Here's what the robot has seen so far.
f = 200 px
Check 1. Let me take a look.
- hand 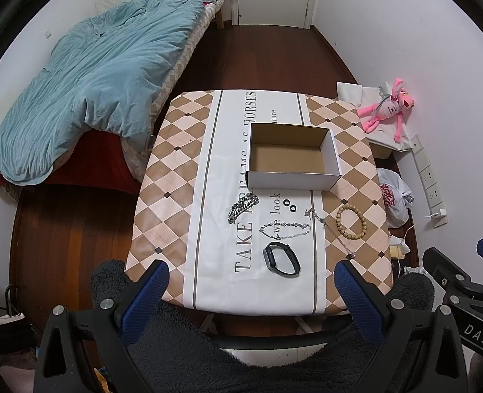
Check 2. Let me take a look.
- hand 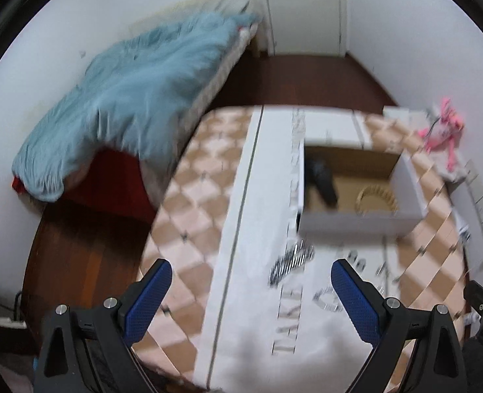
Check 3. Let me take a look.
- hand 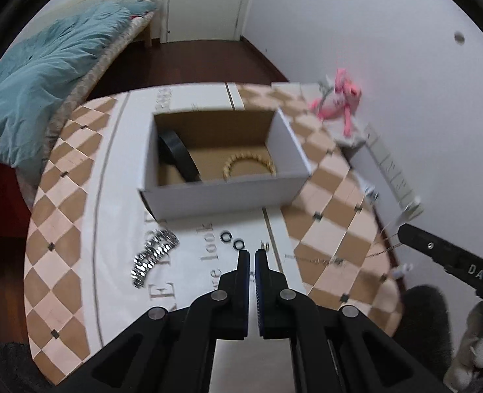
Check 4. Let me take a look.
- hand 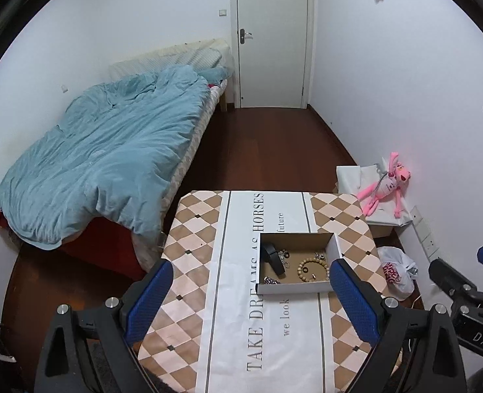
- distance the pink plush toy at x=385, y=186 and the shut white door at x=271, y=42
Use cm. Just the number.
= 200.3
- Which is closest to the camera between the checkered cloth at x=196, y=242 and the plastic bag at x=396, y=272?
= checkered cloth
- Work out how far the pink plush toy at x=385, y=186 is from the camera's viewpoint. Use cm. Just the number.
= 85.0
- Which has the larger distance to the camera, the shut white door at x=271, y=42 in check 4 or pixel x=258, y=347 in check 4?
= shut white door at x=271, y=42 in check 4
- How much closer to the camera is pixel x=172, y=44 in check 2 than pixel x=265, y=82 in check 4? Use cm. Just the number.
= 126.1
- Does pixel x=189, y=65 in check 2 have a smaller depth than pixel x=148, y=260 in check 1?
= no
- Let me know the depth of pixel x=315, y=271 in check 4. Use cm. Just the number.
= 42.6
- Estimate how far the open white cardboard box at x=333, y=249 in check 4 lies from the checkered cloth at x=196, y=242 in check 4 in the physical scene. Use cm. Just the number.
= 33.7
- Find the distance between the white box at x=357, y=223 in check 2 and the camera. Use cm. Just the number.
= 22.1
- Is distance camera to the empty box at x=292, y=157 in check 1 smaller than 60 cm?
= yes
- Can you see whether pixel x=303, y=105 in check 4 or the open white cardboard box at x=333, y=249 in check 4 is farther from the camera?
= pixel x=303, y=105 in check 4
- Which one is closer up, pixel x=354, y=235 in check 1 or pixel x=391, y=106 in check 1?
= pixel x=354, y=235 in check 1
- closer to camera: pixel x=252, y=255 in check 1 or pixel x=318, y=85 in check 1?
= pixel x=252, y=255 in check 1
